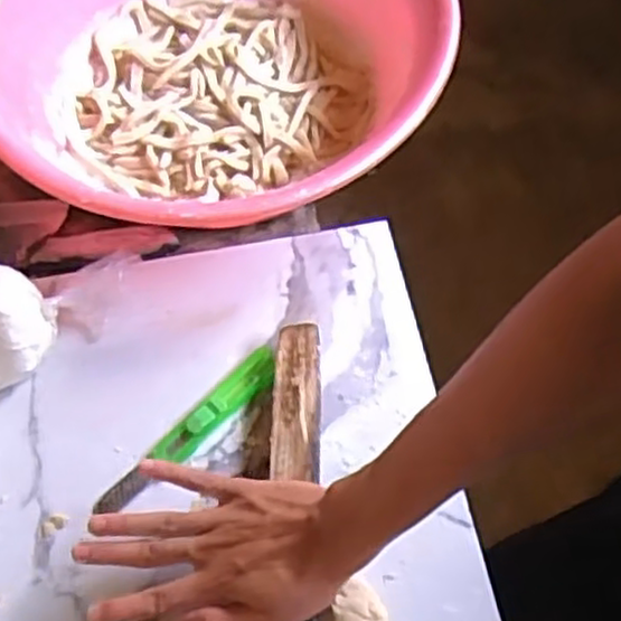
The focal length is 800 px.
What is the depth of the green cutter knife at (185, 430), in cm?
62.7
